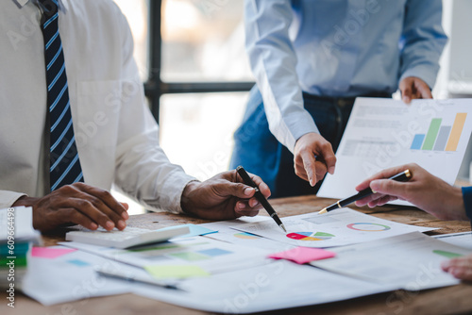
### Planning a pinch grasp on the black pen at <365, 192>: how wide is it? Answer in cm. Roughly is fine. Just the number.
1

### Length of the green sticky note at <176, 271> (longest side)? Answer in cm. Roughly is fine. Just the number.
7

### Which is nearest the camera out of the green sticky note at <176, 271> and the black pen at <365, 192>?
green sticky note

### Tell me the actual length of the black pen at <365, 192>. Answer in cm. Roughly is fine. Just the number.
15

